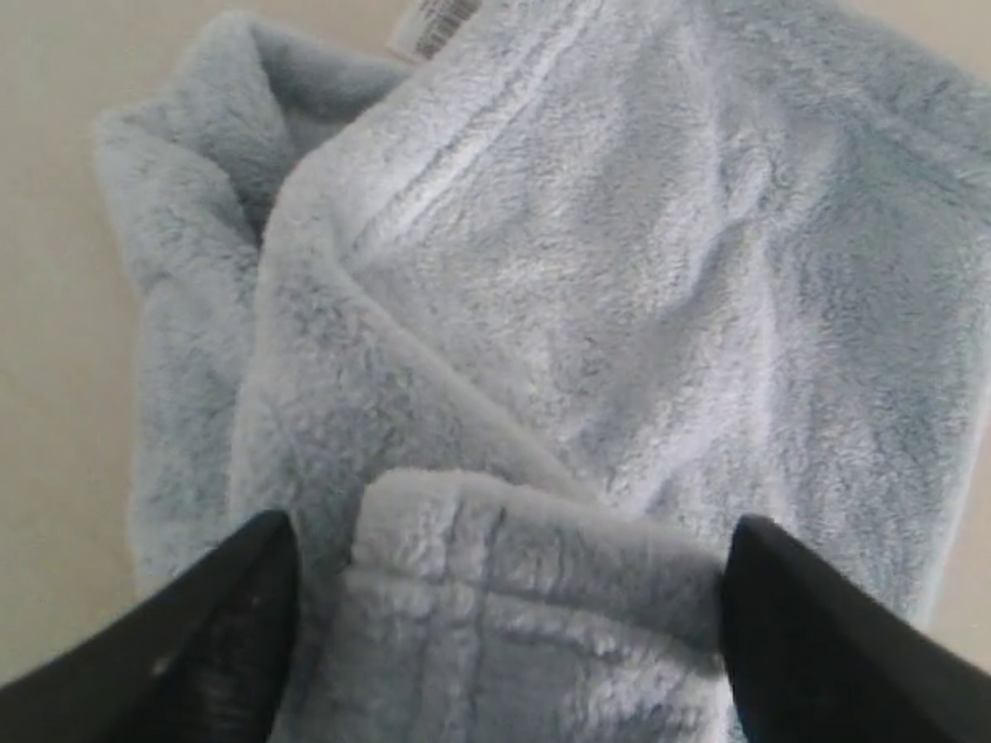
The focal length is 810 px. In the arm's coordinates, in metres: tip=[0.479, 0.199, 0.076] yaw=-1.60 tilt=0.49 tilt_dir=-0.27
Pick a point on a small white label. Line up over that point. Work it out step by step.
Small white label: pixel (439, 19)
Where the gripper would land: (516, 572)
Gap right in the picture ≈ -0.011 m
Gap up in the picture ≈ 0.129 m
Picture right, in the arm's axes = (cos(yaw), sin(yaw)) = (cos(-1.60), sin(-1.60)) = (-0.029, -1.000)
Picture up, in the arm's axes = (-sin(yaw), cos(yaw)) = (1.000, -0.029)
Move = gap right * picture right + gap up * picture up = -0.011 * (-0.029, -1.000) + 0.129 * (1.000, -0.029) = (0.129, 0.007) m
Target = tip + move = (0.479, 0.199) + (0.129, 0.007) = (0.608, 0.206) m
Length of the move = sqrt(0.129^2 + 0.007^2) = 0.129 m
Lined up already (within 0.02 m)? 0.129 >= 0.02, so no
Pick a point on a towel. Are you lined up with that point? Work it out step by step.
Towel: pixel (540, 323)
Where the gripper would land: (516, 572)
Gap right in the picture ≈ 0.016 m
Gap up in the picture ≈ 0.048 m
Picture right, in the arm's axes = (cos(yaw), sin(yaw)) = (cos(-1.60), sin(-1.60)) = (-0.029, -1.000)
Picture up, in the arm's axes = (-sin(yaw), cos(yaw)) = (1.000, -0.029)
Move = gap right * picture right + gap up * picture up = 0.016 * (-0.029, -1.000) + 0.048 * (1.000, -0.029) = (0.048, -0.017) m
Target = tip + move = (0.479, 0.199) + (0.048, -0.017) = (0.527, 0.182) m
Length of the move = sqrt(0.048^2 + (-0.017)^2) = 0.051 m
Lined up (within 0.02 m)? 0.051 >= 0.02, so no
